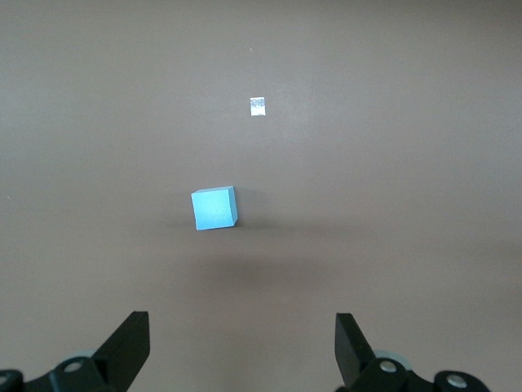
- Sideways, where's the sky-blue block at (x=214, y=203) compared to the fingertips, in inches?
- Left 2.7 in.
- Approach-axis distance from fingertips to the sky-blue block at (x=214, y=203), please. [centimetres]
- 34.2 cm.
